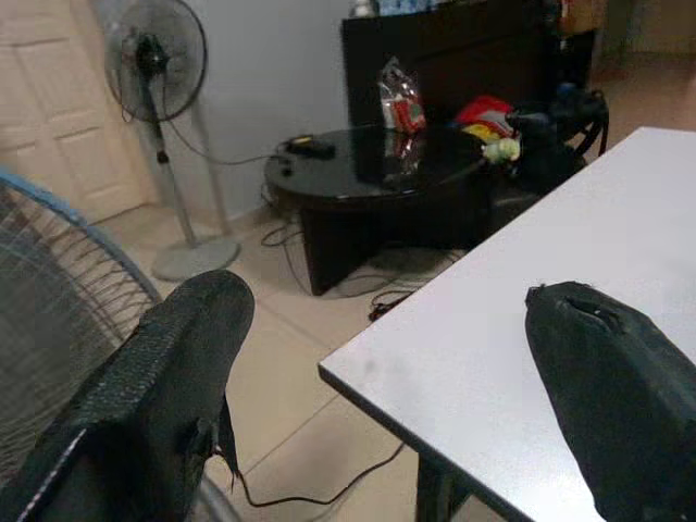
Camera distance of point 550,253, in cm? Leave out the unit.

46.7

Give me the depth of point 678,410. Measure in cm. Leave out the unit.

6.1

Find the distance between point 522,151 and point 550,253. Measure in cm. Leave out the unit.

89.8

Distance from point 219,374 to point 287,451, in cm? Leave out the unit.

100.6

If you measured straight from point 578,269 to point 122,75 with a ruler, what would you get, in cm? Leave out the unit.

136.9

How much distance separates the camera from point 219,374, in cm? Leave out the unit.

7.6

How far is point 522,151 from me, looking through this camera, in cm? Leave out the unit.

126.3

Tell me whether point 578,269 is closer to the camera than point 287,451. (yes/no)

yes

